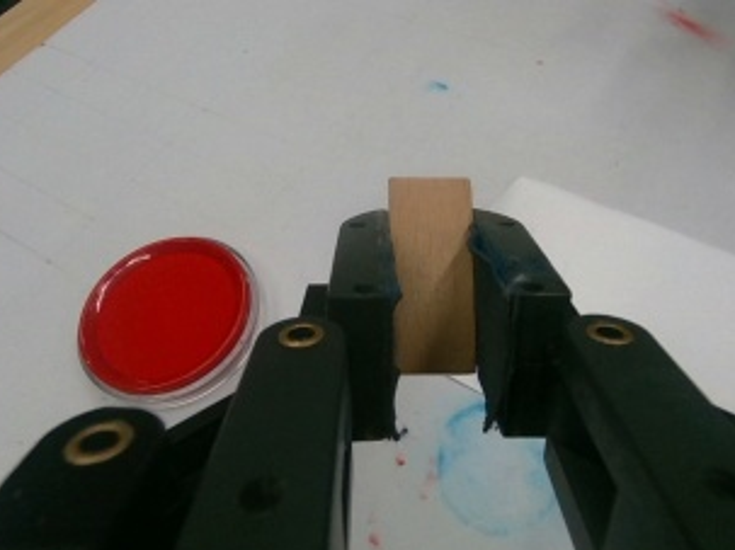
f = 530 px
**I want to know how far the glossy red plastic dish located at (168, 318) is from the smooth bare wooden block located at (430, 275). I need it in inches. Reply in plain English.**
About 6.5 in, straight-line.

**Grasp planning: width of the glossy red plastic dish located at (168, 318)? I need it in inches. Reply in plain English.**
Maybe 3.1 in.

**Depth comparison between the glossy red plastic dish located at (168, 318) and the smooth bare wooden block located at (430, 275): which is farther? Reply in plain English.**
The glossy red plastic dish, by depth.

